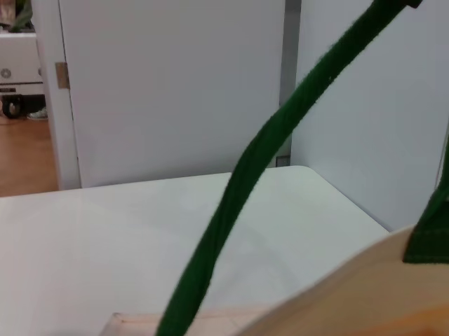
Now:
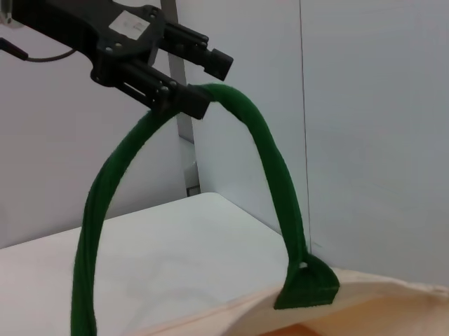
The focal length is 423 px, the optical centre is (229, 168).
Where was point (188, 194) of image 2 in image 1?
[276, 164]
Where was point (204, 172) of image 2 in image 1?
[298, 143]
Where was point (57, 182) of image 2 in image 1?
[151, 130]
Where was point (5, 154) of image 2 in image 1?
[106, 94]
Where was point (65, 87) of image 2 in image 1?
[173, 33]
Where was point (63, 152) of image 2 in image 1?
[161, 100]
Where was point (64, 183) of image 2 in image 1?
[158, 132]
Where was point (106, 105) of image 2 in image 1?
[211, 57]
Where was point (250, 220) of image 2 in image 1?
[347, 204]
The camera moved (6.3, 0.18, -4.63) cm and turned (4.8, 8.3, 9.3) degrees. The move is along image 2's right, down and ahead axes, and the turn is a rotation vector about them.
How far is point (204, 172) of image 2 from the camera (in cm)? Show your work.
In image 1: (298, 143)
Lens distortion: small
Without the rotation = (298, 143) rotated by (-4.8, -8.3, -9.3) degrees = (234, 173)
Parallax in x = 234 - 204 = 30 px
Pixels from centre = 234 - 229 = 5 px
Depth = (focal length * move right - pixels from centre * move ahead) / parallax = (423 * 6.3 - 5 * (-4.63)) / 30 = (2664.9 - (-23.15)) / 30 = 2688.05 / 30 = 89.6 cm
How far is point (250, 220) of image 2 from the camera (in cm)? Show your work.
In image 1: (347, 204)
Lens distortion: small
Without the rotation = (347, 204) rotated by (-4.8, -8.3, -9.3) degrees = (291, 224)
Parallax in x = 291 - 250 = 41 px
Pixels from centre = 291 - 229 = 62 px
Depth = (focal length * move right - pixels from centre * move ahead) / parallax = (423 * 6.3 - 62 * (-4.63)) / 41 = (2664.9 - (-287.06)) / 41 = 2951.96 / 41 = 72.0 cm
